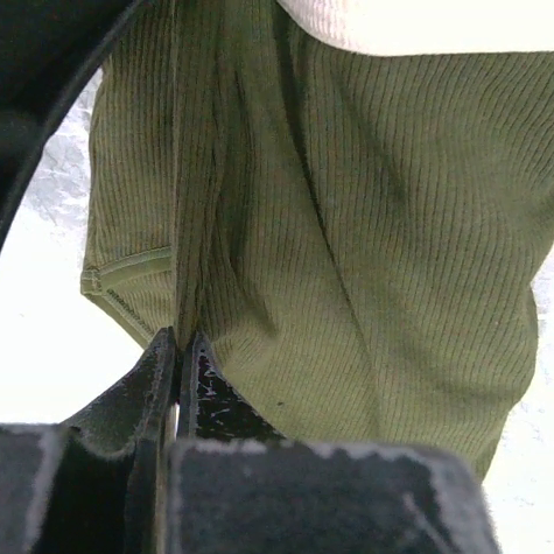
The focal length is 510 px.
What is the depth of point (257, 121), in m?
0.149
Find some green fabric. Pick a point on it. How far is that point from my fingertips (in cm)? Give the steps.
Where the fingertips would meet: pixel (186, 342), depth ≈ 14.9 cm
Green fabric: pixel (330, 183), depth ≈ 15.1 cm
Ahead = object depth − fingertip depth = 15.1 − 14.9 = 0.2 cm
Right of the fingertips ≈ 4.3 cm
Down from the fingertips ≈ -4.7 cm
Straight-line distance = √(ahead² + right² + down²) = √(0.2² + 4.3² + (-4.7)²) = 6.4 cm
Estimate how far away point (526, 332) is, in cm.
14.5
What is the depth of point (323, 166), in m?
0.149
